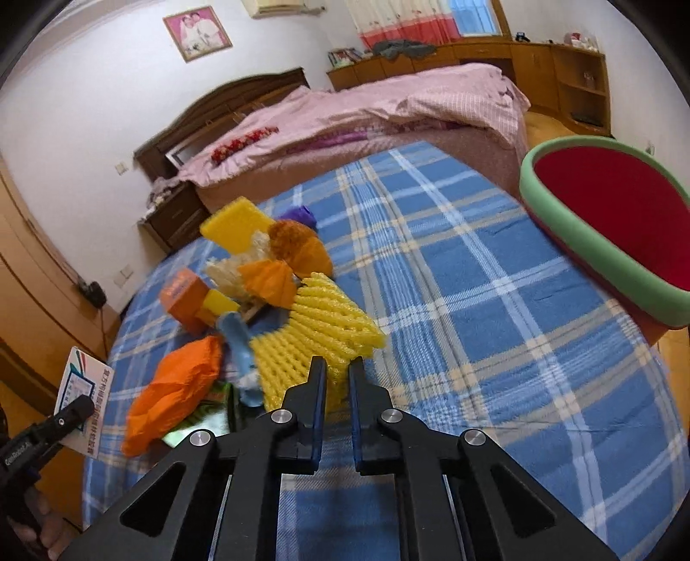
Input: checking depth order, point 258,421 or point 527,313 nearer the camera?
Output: point 258,421
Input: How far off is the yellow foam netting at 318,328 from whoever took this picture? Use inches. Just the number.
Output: 5.5
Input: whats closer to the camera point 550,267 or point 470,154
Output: point 550,267
